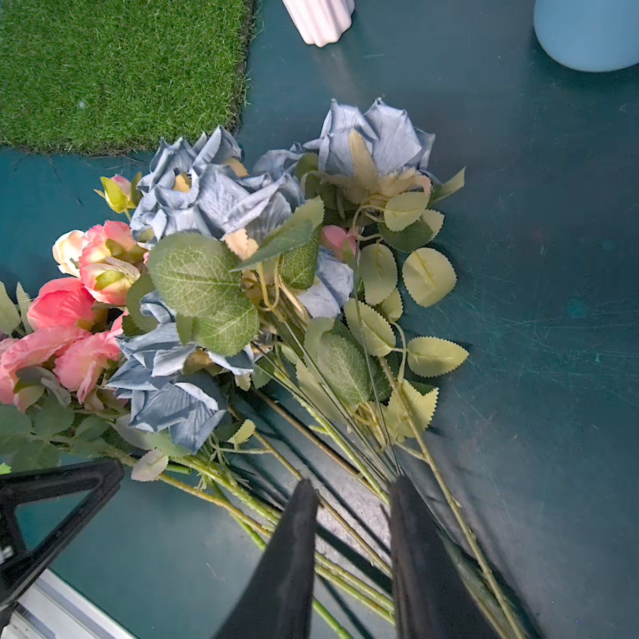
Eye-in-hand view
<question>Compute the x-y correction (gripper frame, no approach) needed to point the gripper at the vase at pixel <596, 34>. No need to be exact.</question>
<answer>right by 6 inches, up by 5 inches</answer>
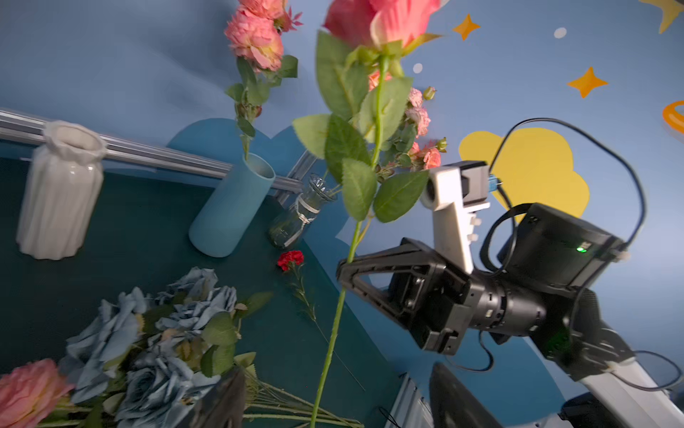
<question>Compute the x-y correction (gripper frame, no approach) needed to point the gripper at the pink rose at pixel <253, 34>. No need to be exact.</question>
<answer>left by 4 inches, up by 6 inches</answer>
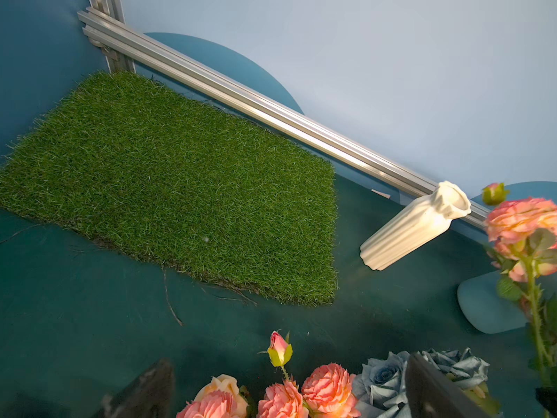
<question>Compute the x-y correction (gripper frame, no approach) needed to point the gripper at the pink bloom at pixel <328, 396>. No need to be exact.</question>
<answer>right by 2 inches, down by 7 inches</answer>
